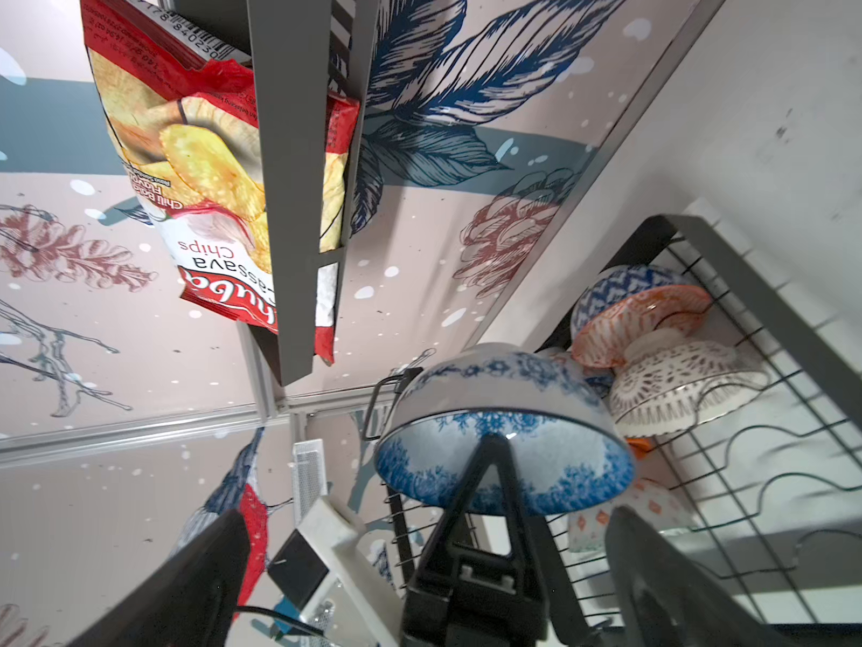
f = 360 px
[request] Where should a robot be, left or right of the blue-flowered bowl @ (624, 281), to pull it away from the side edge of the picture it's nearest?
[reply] left
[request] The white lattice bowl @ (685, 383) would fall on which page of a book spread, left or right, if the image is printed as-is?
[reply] right
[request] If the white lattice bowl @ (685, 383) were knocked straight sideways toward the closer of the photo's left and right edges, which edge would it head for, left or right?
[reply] right
